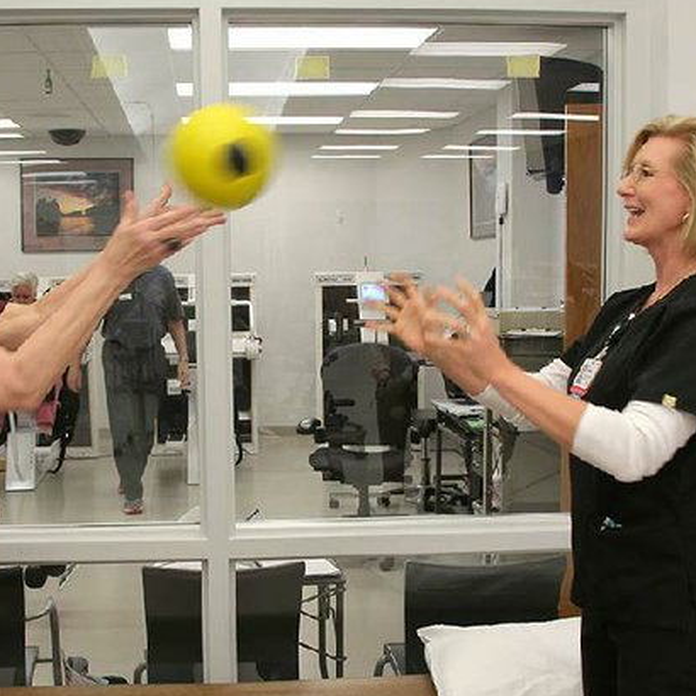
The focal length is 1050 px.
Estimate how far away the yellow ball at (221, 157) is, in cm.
187.0
